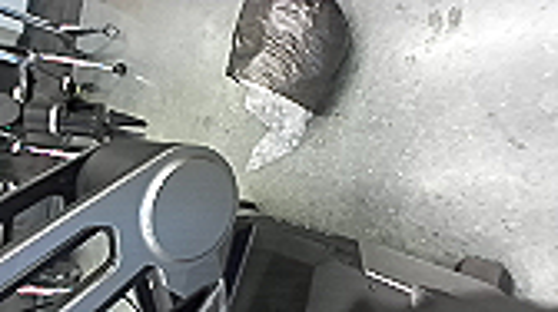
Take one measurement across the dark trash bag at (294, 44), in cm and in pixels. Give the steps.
True size ≈ 26.7 cm
Opposite edges: (240, 22), (341, 64)
Apparent size = √((341 - 240)² + (64 - 22)²) = 109 px
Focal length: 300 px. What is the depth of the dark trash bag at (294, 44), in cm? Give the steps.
Depth = focal length × true size / apparent size = 300 × 26.7 / 109 = 73.5 cm
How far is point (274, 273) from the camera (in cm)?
55.1
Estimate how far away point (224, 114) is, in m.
1.05
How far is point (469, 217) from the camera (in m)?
0.57
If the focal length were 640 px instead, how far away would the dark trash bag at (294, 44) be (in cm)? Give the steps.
Depth = focal length × true size / apparent size = 640 × 26.7 / 109 = 156.8 cm
